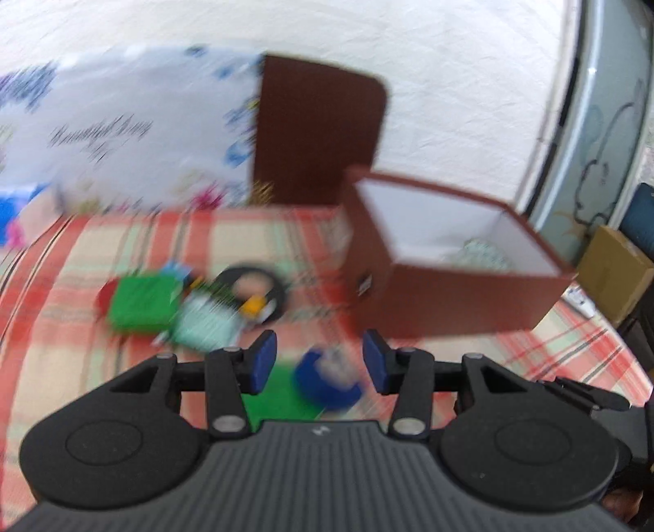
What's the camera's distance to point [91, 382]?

7.3 inches.

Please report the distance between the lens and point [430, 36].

15.8 inches.

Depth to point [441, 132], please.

20.7 inches.

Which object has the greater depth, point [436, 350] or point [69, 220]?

Point [69, 220].

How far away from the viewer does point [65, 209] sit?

14.3 inches.

